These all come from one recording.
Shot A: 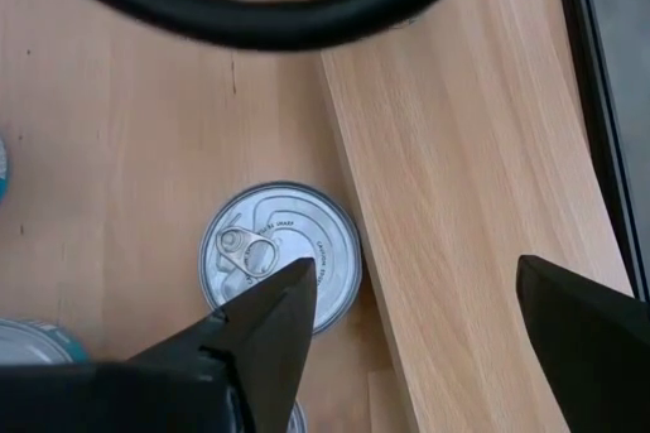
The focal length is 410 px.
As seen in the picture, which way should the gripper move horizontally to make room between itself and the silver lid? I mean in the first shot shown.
Right

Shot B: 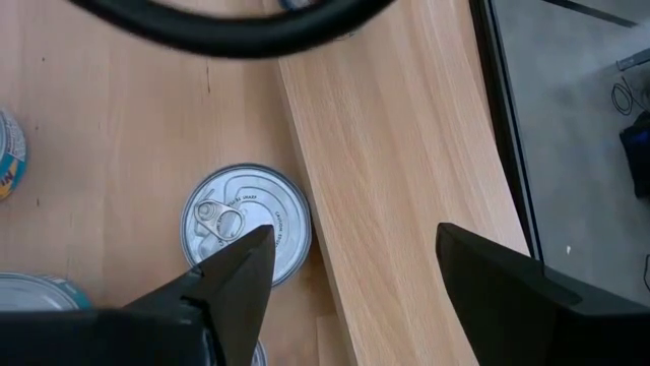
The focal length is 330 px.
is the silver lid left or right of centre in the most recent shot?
Left

